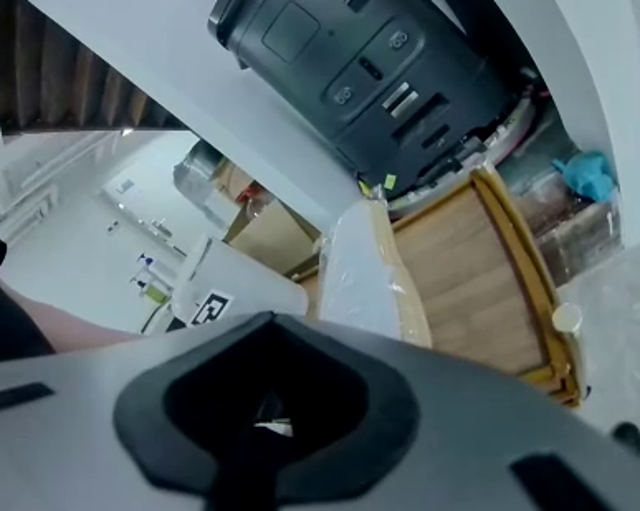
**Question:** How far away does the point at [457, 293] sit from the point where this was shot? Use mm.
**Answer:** 305 millimeters

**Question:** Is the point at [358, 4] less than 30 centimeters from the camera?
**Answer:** No

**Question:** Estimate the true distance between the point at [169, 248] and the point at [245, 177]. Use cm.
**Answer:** 201.1 centimeters

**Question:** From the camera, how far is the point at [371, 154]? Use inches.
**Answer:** 31.7 inches

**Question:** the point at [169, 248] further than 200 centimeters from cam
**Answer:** Yes

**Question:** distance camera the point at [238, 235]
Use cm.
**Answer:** 102.0 centimeters

